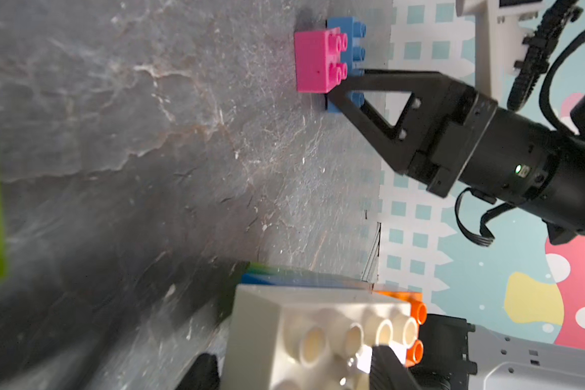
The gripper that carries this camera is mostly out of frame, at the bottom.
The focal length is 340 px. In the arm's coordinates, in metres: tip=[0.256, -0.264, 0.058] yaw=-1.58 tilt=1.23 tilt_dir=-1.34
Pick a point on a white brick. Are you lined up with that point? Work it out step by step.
White brick: pixel (299, 358)
Where the gripper would land if lowered straight down: (291, 373)
Gap right in the image ~ -0.004 m
Gap up in the image ~ 0.010 m
Image right, in the arm's axes = (cos(yaw), sin(yaw)) = (cos(-1.58), sin(-1.58)) = (-0.009, -1.000)
Image up, in the arm's axes = (-sin(yaw), cos(yaw)) = (1.000, -0.009)
Move = gap right * image right + gap up * image up = -0.004 * (-0.009, -1.000) + 0.010 * (1.000, -0.009) = (0.010, 0.004) m
Target = tip + move = (0.256, -0.264) + (0.010, 0.004) = (0.266, -0.260) m
Distance to move = sqrt(0.010**2 + 0.004**2) = 0.011 m
Lined up (within 0.02 m)? 0.011 < 0.02, so yes
